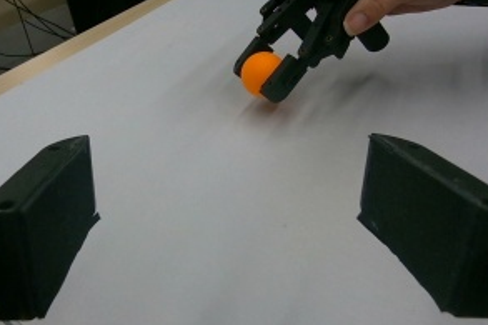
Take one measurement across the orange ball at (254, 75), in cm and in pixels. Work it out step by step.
Actual size ≈ 3.6 cm
Opposite edges: (247, 89), (267, 53)
Size in the image = √((267 − 247)² + (89 − 53)²) = 41 px
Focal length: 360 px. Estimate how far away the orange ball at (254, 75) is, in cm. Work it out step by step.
Depth = focal length × actual size / size in the image = 360 × 3.6 / 41 = 31.6 cm
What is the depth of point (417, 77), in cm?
38.2
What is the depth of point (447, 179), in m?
0.073
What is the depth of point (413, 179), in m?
0.081
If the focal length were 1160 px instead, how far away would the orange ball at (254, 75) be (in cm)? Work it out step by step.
Depth = focal length × actual size / size in the image = 1160 × 3.6 / 41 = 101.9 cm
